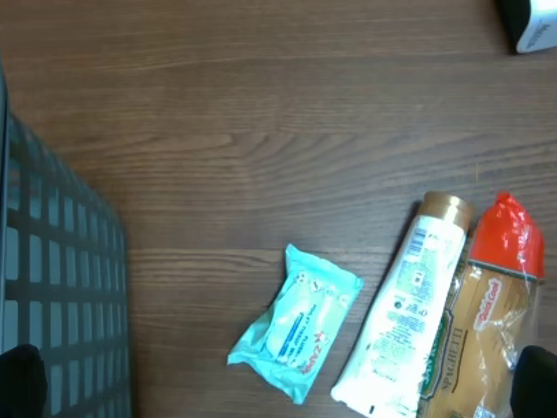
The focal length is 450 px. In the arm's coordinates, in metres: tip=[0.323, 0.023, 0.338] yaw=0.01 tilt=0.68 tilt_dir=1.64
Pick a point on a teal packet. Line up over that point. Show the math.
Teal packet: pixel (283, 344)
Spot straight below the gripper: (285, 329)
Offset right in the image: about -0.002 m
Offset up in the image: about -0.013 m
Image right, in the arm's axes = (cos(yaw), sin(yaw)) = (cos(0.01), sin(0.01)) = (1.000, 0.010)
Image up, in the arm's axes = (-sin(yaw), cos(yaw)) = (-0.010, 1.000)
Move = offset right * image right + offset up * image up = -0.002 * (1.000, 0.010) + (-0.013) * (-0.010, 1.000) = (-0.002, -0.013) m
Target = tip + move = (0.323, 0.023) + (-0.002, -0.013) = (0.321, 0.010) m
Distance to move = sqrt((-0.002)^2 + (-0.013)^2) = 0.013 m
Lined up before moving (within 0.02 m)? 0.013 < 0.02, so yes
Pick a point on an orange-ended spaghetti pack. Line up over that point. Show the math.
Orange-ended spaghetti pack: pixel (490, 314)
Spot straight below the gripper: (285, 329)
Offset right in the image: about 0.173 m
Offset up in the image: about 0.014 m
Image right, in the arm's axes = (cos(yaw), sin(yaw)) = (cos(0.01), sin(0.01)) = (1.000, 0.010)
Image up, in the arm's axes = (-sin(yaw), cos(yaw)) = (-0.010, 1.000)
Move = offset right * image right + offset up * image up = 0.173 * (1.000, 0.010) + 0.014 * (-0.010, 1.000) = (0.173, 0.016) m
Target = tip + move = (0.323, 0.023) + (0.173, 0.016) = (0.496, 0.039) m
Distance to move = sqrt(0.173^2 + 0.016^2) = 0.174 m
Lined up before moving (within 0.02 m)? 0.174 >= 0.02, so no
